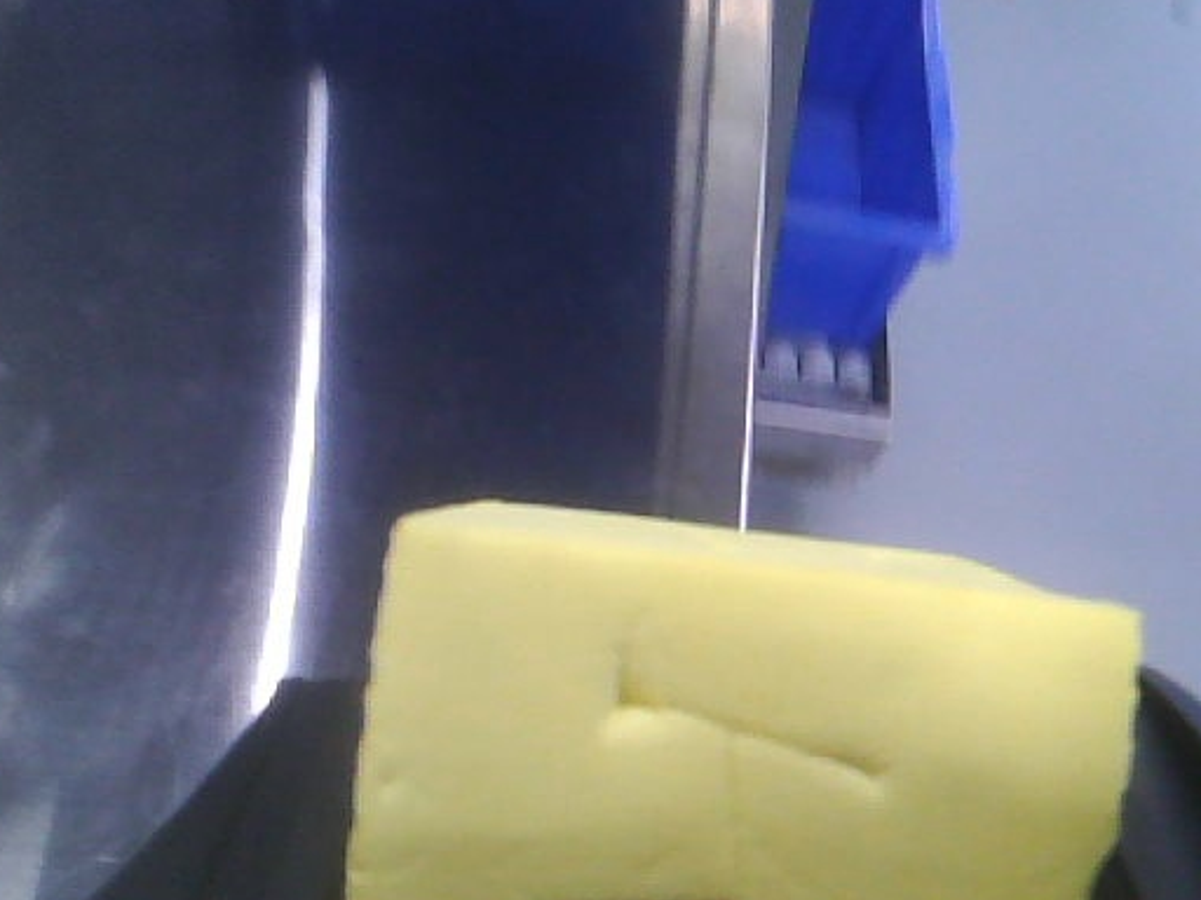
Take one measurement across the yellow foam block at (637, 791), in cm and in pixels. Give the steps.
Real size ≈ 5.3 cm
Endpoints: (361, 764), (1111, 839)
Size in the image = sqrt((1111 - 361)^2 + (839 - 764)^2) = 754 px
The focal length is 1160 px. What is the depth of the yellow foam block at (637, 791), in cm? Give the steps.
Distance from the camera = focal length * real size / size in the image = 1160 * 5.3 / 754 = 8.2 cm
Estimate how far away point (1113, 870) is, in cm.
8.3
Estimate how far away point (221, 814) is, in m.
0.087
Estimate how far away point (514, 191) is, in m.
0.387
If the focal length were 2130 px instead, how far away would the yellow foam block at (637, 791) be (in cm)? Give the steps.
Distance from the camera = focal length * real size / size in the image = 2130 * 5.3 / 754 = 15.0 cm
